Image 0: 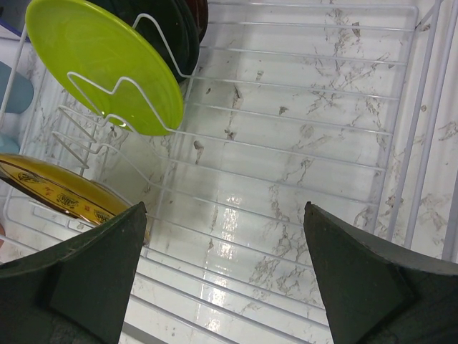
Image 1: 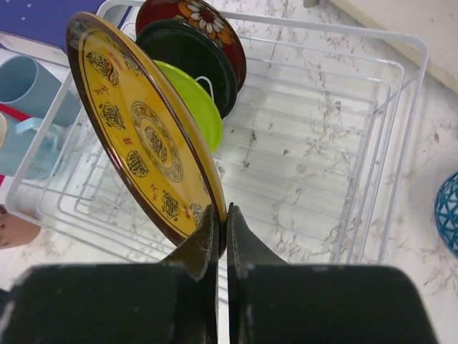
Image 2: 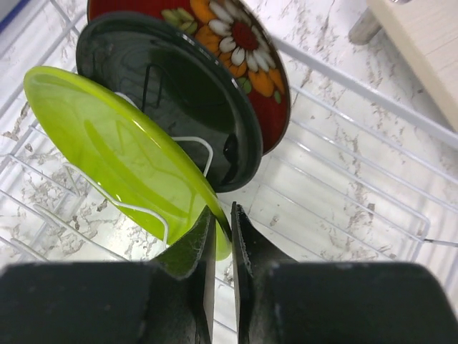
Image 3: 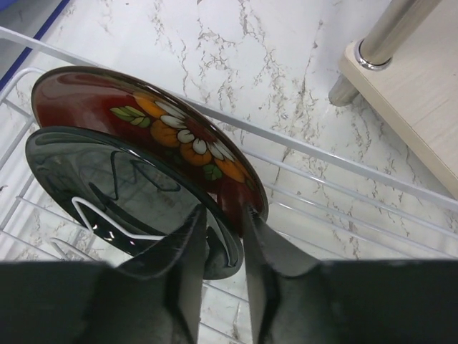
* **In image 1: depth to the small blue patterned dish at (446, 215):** 10.6 inches
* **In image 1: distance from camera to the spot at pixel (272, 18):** 12.4 inches
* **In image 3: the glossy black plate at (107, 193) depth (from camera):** 6.7 inches
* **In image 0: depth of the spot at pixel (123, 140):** 13.1 inches
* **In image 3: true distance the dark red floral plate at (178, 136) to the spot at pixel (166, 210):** 2.0 inches
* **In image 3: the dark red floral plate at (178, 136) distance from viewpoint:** 5.4 inches
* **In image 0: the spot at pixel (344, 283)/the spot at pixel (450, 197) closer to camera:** the spot at pixel (344, 283)
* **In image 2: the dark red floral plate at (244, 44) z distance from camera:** 6.3 inches
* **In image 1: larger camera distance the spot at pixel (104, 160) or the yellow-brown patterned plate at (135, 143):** the spot at pixel (104, 160)
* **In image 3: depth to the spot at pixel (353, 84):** 9.1 inches
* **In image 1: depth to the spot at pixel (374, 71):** 15.6 inches
